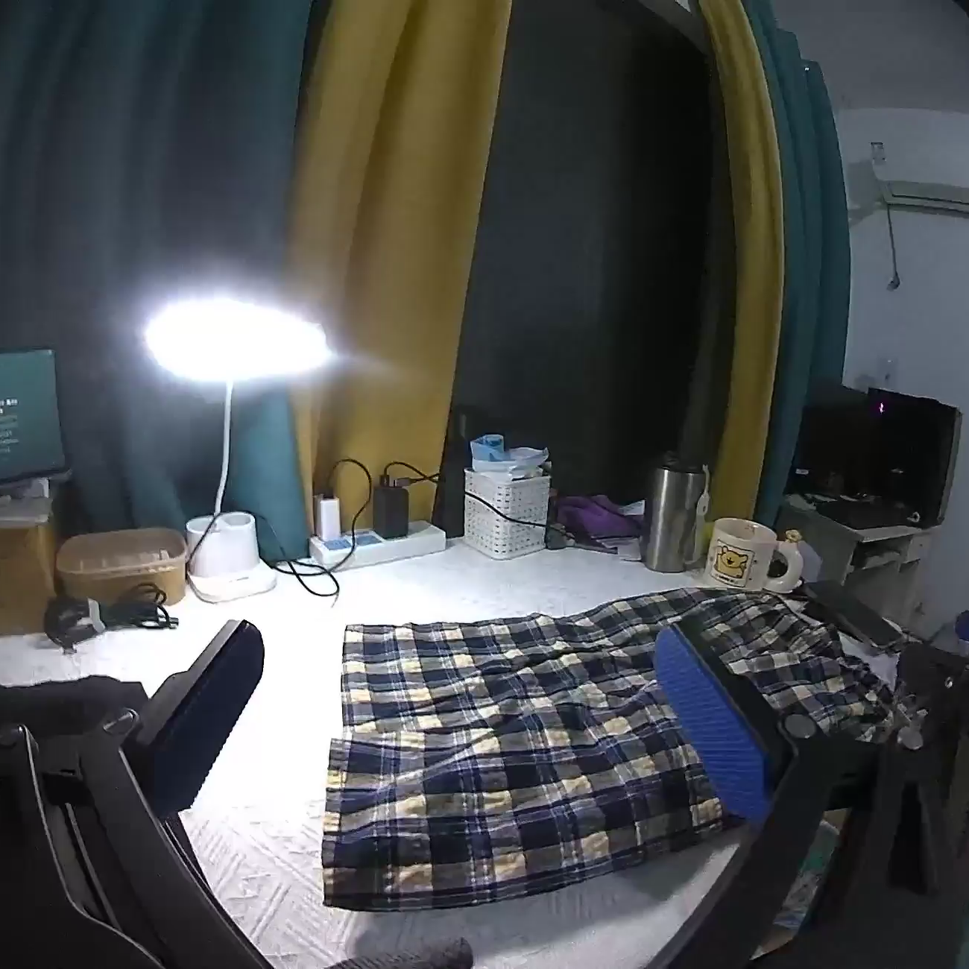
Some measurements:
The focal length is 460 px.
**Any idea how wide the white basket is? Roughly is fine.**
12 cm

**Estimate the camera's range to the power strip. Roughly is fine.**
65 cm

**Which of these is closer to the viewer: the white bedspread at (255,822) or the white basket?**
the white bedspread

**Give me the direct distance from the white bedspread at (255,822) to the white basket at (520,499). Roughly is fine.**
51 cm

